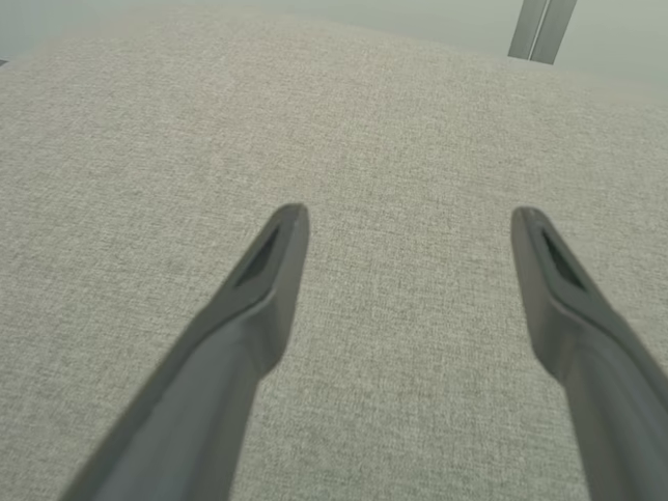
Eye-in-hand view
In this picture, how far from the camera is the surface at <340, 359>, in m?
0.201 m
If I'm looking through this camera, how far away is the surface at <246, 280>, in m?
0.087 m
Could you check if the surface at <617, 48> is closer to the camera than 0.3 m?
no
Tell me the distance from the viewpoint to the surface at <601, 259>. [m]
0.239 m
What's the range from the camera to the surface at <388, 65>, in m?
0.376 m
Please report the distance between the lens and the surface at <640, 253>. [m]
0.242 m
What is the distance between the surface at <340, 359> and the surface at <617, 48>, measured point to point, in m?
0.713 m
